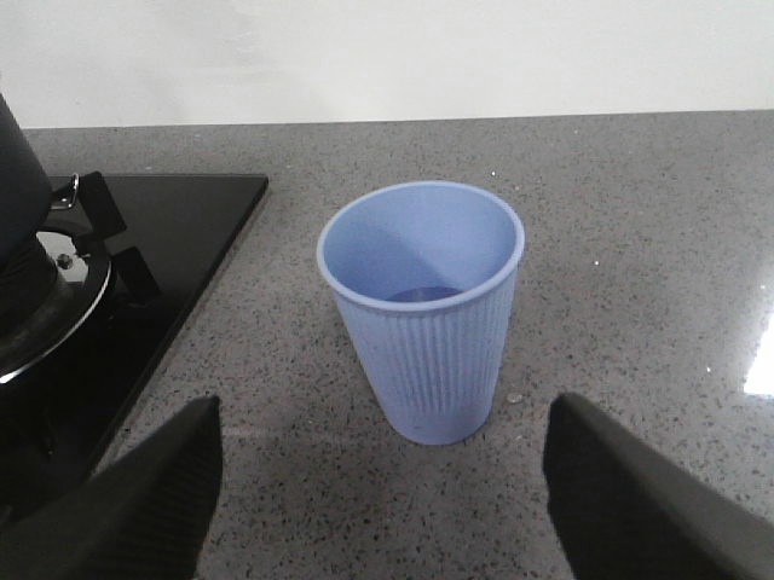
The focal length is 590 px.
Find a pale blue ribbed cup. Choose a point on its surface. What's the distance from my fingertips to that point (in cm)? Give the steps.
Where the fingertips would meet: at (394, 438), depth ≈ 11.7 cm
Pale blue ribbed cup: at (417, 259), depth ≈ 28.3 cm
Ahead = object depth - fingertip depth = 28.3 - 11.7 = 16.6 cm
Right of the fingertips ≈ 1.2 cm
Down from the fingertips ≈ -4.1 cm
Distance = √(ahead² + right² + down²) = √(16.6² + 1.2² + (-4.1)²) = 17.1 cm
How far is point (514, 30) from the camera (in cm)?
47.4
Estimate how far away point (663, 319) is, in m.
0.330
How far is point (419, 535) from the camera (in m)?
0.255
